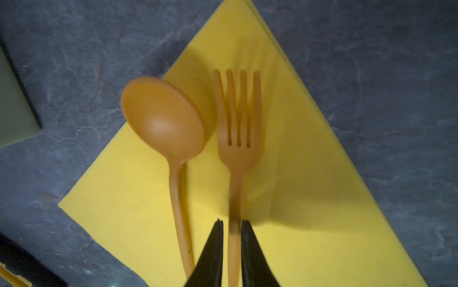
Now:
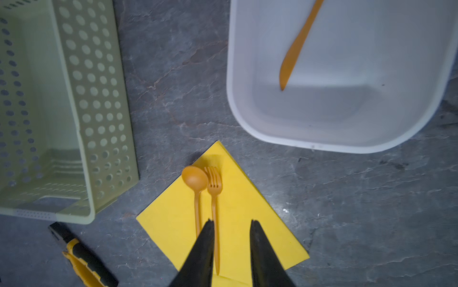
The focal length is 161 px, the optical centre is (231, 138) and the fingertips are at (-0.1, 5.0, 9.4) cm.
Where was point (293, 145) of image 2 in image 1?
out of view
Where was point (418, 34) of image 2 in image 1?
out of view
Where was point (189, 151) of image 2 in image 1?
[145, 42]
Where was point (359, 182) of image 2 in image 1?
out of view
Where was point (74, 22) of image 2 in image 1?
out of view
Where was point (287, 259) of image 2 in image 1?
out of view
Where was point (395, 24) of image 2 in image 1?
out of view
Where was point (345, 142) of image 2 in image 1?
out of view
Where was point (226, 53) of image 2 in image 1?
out of view
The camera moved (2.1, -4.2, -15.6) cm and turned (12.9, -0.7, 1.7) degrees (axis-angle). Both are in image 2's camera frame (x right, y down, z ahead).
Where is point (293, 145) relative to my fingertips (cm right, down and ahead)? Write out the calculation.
Match in image 1: out of view, so can't triangulate
Estimated depth: about 14.5 cm
Right of the camera = (x - centre x) * depth / focal length = (293 - 231) * 14.5 / 161 = 5.6 cm
Down from the camera = (y - centre y) * depth / focal length = (145 - 138) * 14.5 / 161 = 0.6 cm
From the fingertips = (right, down, depth) - fingertips = (5.6, 0.6, 14.5) - (-0.1, 5.0, 9.4) = (5.7, -4.4, 5.1) cm
Between the fingers? no
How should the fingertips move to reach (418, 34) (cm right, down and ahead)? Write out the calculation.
Match in image 1: out of view, so can't triangulate
Estimated depth: about 13.2 cm
Right of the camera: about 15.4 cm
Down from the camera: about -8.0 cm
From the fingertips = (right, down, depth) - fingertips = (15.4, -8.0, 13.2) - (-0.1, 5.0, 9.4) = (15.5, -13.0, 3.8) cm
Between the fingers? no
